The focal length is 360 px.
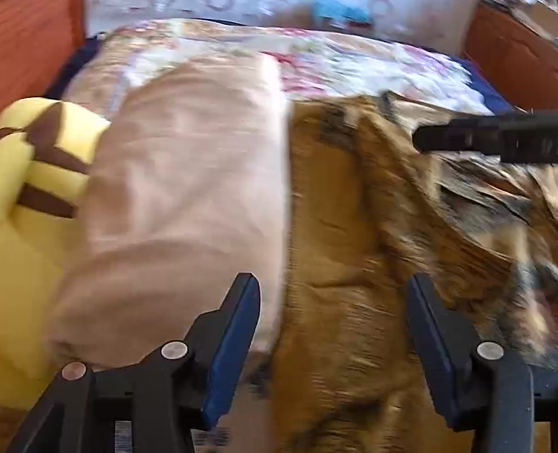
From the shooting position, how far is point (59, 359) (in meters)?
0.148

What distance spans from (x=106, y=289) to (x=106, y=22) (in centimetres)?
204.2

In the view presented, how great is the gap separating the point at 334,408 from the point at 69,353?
128 mm

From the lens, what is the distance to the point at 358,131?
275 mm

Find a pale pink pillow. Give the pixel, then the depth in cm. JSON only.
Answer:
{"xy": [185, 200], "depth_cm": 19.2}

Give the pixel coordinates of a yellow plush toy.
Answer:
(6, 247)

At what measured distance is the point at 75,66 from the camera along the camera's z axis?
2.735ft

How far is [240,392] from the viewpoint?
0.530 ft

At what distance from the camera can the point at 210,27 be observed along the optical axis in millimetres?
1125

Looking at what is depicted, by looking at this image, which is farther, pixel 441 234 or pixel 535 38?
pixel 535 38

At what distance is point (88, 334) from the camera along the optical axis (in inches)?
5.93

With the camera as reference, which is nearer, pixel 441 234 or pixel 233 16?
pixel 441 234

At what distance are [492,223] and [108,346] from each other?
268 mm

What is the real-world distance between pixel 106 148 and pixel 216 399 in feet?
0.697

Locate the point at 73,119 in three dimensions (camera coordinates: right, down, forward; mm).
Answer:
(-260, -124, 381)

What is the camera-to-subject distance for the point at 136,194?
0.196 m

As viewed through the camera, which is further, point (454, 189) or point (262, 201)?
point (454, 189)

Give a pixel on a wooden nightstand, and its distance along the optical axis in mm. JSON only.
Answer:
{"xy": [527, 61], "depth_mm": 1370}

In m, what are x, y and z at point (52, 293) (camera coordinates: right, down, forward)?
(-0.209, 0.064, 0.278)

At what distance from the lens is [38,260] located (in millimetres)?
289
